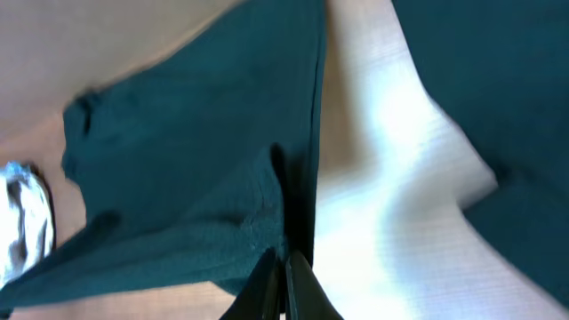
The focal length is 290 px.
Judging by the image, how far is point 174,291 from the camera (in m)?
0.498

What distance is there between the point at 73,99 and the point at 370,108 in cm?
58.7

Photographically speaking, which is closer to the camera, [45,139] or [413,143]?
[413,143]

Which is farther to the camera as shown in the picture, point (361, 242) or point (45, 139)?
point (45, 139)

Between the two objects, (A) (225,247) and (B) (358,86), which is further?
(A) (225,247)

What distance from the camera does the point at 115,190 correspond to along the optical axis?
21.15 inches

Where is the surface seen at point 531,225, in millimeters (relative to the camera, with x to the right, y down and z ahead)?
(259, 69, 296)

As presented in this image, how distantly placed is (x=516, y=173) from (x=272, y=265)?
327 mm

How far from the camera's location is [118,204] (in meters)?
0.529

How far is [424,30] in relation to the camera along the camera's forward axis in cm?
34.1

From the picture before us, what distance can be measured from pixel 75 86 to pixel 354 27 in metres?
0.517

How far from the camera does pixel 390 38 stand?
0.363m

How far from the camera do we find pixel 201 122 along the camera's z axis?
0.469 metres

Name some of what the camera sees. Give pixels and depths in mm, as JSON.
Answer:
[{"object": "fabric", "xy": [196, 160], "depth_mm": 468}]

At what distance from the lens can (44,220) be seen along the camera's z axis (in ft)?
1.998

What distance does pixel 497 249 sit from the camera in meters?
0.318

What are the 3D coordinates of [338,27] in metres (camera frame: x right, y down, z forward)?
(0.076, -0.178, 0.388)

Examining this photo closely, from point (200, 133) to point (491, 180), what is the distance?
0.402 metres
